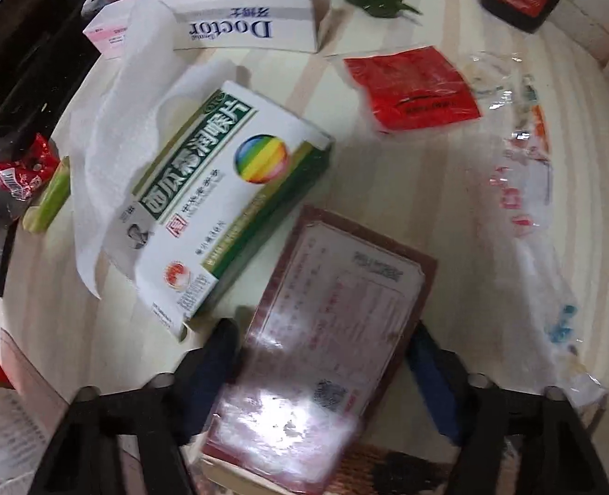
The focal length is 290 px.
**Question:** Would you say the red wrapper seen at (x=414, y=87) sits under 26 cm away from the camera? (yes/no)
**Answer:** Yes.

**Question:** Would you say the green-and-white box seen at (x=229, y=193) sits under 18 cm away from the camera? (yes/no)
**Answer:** Yes.

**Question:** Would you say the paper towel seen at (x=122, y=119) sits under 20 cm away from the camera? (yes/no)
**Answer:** Yes.

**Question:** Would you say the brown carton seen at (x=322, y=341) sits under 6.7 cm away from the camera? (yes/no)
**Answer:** No.

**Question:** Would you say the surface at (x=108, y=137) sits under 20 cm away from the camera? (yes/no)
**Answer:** Yes.

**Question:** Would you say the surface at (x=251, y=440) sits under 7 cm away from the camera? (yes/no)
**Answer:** No.

